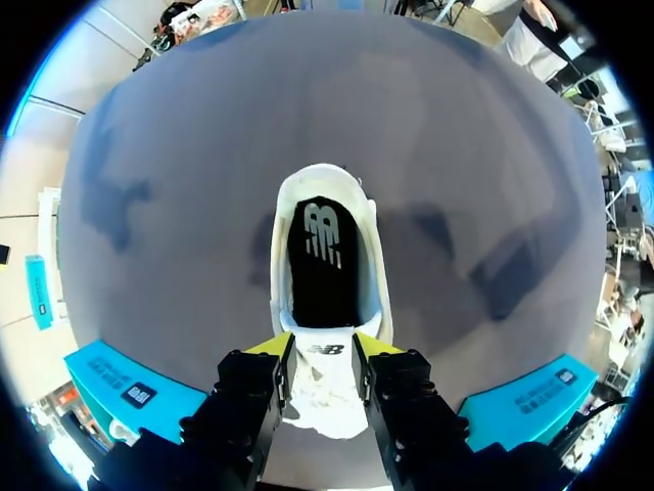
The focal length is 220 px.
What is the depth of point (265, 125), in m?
0.215
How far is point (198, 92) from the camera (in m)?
0.213
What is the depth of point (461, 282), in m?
0.218
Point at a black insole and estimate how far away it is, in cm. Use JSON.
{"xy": [323, 242], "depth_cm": 18.3}
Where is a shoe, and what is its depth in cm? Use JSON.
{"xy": [328, 273], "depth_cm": 18.5}
